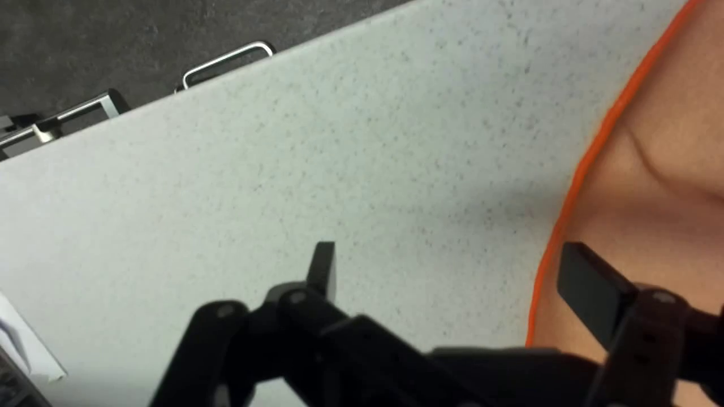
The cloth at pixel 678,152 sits 18.0 cm from the camera.
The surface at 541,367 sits 9.1 cm from the camera.
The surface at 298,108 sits 23.4 cm from the camera.
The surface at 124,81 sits 135.4 cm from the camera.
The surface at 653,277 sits 21.0 cm from the camera.
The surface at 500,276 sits 24.1 cm from the camera.
